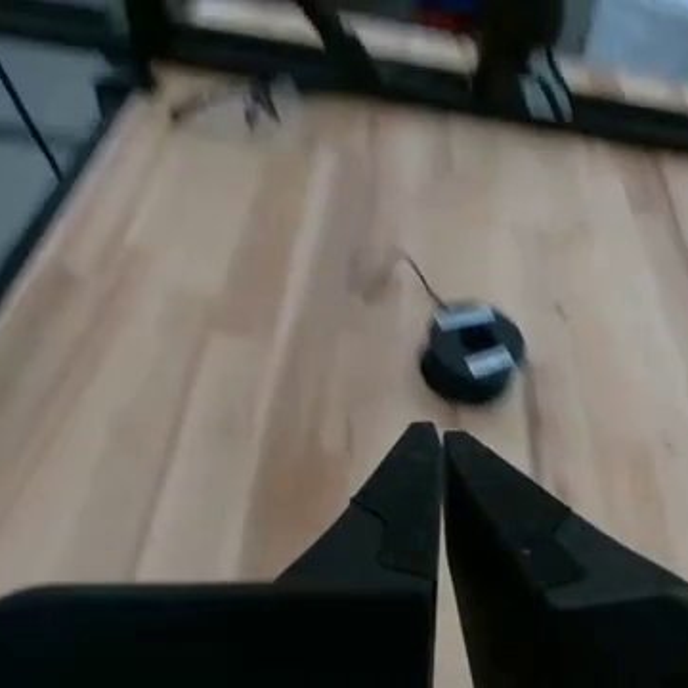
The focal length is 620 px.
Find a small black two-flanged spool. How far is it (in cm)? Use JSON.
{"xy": [471, 362], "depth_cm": 40.5}
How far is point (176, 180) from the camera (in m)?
0.528
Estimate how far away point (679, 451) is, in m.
0.426
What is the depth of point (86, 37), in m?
0.623
